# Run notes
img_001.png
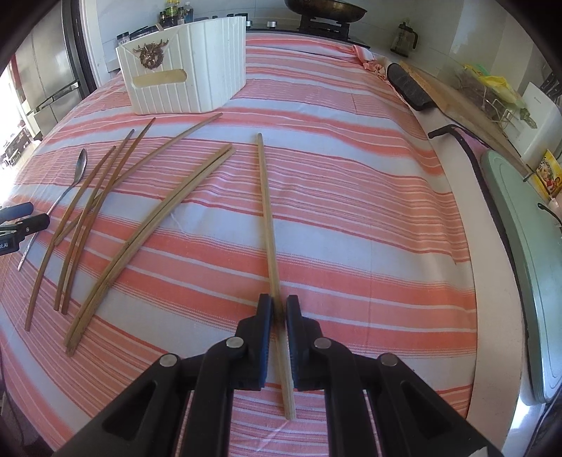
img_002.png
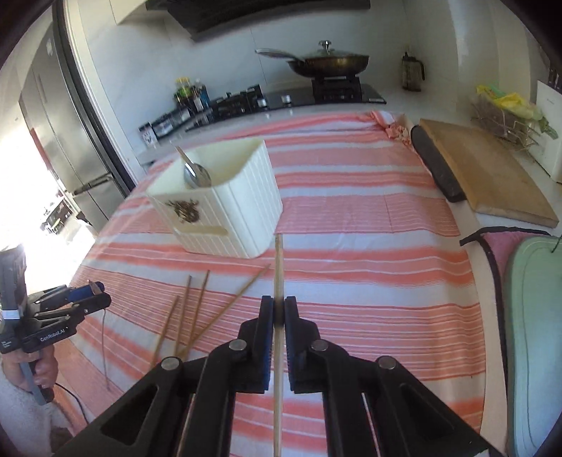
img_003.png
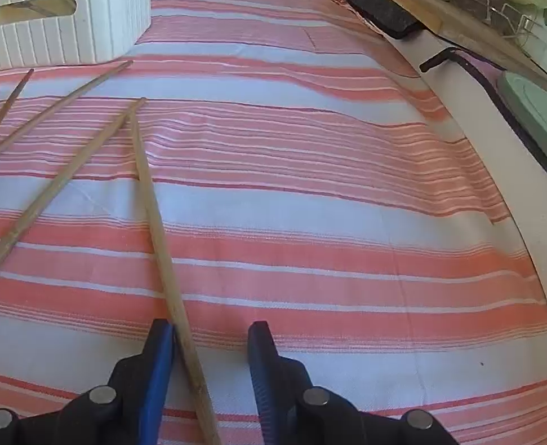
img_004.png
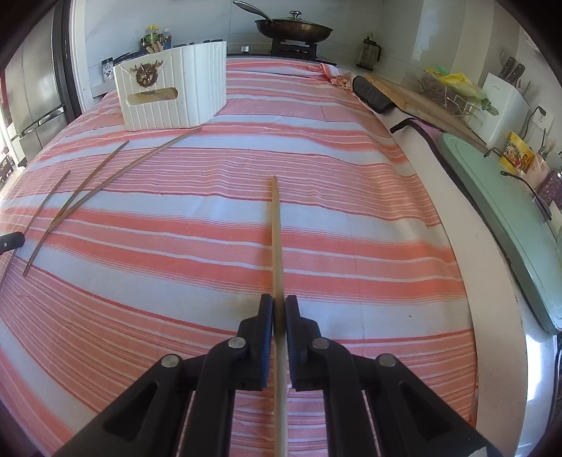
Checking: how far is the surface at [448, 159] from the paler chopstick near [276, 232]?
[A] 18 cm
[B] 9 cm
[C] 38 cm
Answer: A
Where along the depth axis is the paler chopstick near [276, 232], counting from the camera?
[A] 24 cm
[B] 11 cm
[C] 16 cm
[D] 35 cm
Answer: C
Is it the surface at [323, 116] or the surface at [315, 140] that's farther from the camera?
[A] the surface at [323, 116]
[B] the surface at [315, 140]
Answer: A
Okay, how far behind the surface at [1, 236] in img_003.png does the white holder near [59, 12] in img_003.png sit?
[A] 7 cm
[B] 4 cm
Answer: A
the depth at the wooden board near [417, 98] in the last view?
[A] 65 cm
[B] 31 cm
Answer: B
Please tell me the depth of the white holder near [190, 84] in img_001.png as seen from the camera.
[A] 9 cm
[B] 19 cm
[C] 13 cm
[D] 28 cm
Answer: B
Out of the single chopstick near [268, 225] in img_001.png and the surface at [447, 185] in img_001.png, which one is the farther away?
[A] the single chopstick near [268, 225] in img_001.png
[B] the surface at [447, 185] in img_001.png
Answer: B
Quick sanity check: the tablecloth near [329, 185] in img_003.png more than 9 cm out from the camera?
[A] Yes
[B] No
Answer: A
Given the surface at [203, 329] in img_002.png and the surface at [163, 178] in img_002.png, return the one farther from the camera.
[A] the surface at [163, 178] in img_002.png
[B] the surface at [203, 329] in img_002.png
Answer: A
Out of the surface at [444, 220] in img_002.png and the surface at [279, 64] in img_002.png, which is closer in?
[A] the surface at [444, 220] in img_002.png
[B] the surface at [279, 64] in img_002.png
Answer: A
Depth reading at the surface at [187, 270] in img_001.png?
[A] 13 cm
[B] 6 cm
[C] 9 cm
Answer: A
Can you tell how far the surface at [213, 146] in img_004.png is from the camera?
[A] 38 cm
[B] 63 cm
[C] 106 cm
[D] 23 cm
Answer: D
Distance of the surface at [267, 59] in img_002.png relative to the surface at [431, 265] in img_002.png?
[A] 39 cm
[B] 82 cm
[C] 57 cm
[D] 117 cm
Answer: D
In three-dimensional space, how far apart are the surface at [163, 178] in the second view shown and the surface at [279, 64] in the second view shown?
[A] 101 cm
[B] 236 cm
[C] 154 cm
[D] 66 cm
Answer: A
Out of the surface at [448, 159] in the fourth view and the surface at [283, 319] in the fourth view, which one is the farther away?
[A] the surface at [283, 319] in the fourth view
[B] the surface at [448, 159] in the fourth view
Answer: B
